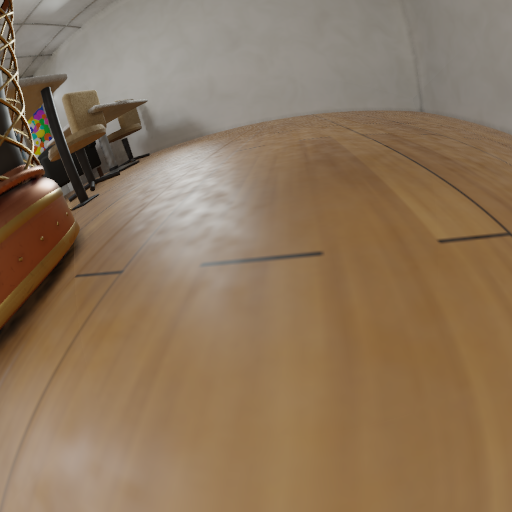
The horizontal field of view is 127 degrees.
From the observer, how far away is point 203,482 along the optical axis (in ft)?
0.265

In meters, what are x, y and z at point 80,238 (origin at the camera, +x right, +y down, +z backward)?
(-0.461, -0.046, -0.486)

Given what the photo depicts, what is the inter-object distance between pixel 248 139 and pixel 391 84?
261.2 centimetres

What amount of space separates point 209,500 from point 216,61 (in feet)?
11.491

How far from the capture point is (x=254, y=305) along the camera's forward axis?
18.8 cm

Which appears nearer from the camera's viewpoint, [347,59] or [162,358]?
[162,358]

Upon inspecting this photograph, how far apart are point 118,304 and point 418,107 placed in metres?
3.744

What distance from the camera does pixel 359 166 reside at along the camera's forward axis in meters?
0.426

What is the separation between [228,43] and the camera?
209.1cm

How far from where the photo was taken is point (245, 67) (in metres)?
2.295

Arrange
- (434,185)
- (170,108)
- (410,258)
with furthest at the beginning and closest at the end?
(170,108) → (434,185) → (410,258)

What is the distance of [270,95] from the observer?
2.503 metres

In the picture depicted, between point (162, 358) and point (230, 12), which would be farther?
point (230, 12)

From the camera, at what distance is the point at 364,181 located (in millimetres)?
354

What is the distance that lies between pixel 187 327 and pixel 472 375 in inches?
8.54

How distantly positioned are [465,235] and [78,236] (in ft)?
2.619

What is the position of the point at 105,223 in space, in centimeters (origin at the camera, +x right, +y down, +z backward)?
(-39.6, -8.6, -51.7)

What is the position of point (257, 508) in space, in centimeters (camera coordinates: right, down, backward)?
(0.1, 12.6, -6.6)

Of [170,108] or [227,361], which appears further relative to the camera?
[170,108]

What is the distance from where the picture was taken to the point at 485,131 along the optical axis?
842 mm

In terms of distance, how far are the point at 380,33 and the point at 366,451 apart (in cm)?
370.7

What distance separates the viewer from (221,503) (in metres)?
0.070

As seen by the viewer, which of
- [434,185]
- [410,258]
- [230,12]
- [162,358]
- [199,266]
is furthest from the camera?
[230,12]
